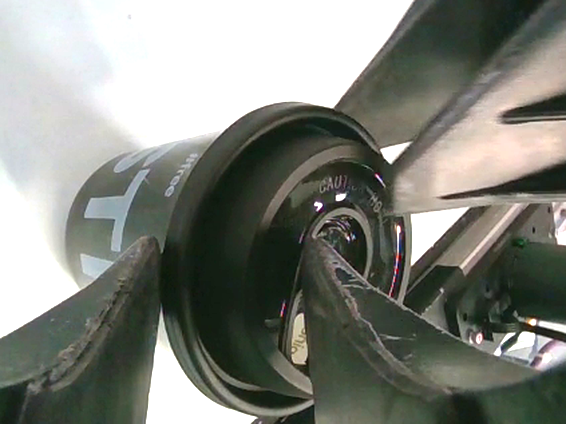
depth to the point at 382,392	2.6 in
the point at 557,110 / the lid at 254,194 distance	3.3 in
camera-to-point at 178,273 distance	5.3 in
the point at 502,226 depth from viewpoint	19.2 in
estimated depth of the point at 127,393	3.8 in
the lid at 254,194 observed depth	5.5 in
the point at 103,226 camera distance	7.2 in
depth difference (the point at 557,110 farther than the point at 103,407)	3.0 in
